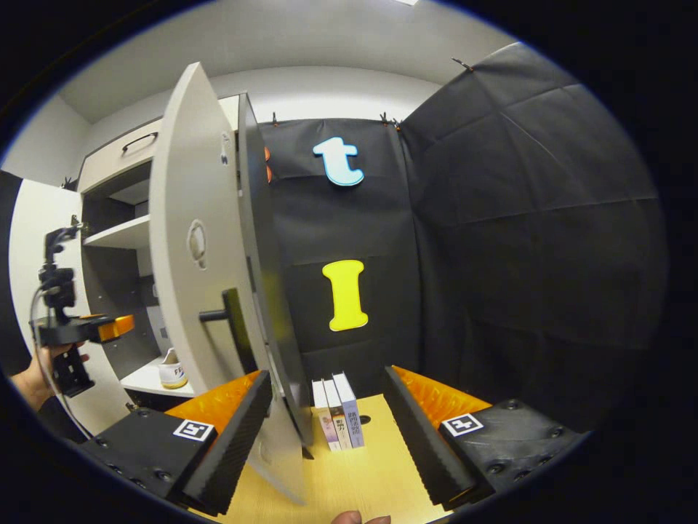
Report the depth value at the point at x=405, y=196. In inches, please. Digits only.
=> 38.0
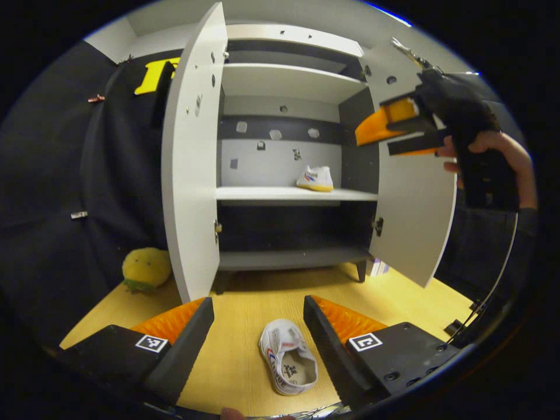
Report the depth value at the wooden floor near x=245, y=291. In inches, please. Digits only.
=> 21.0
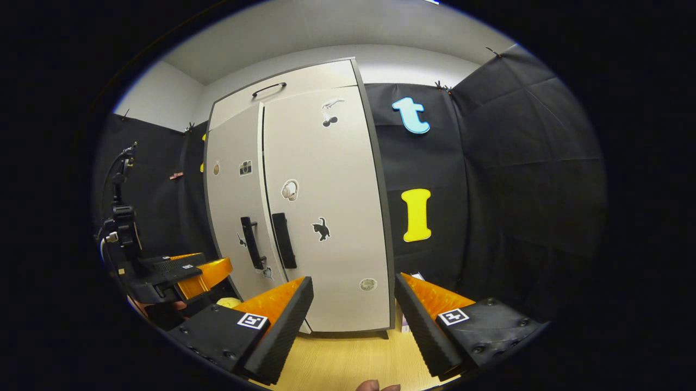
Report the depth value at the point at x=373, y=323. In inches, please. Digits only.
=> 15.1
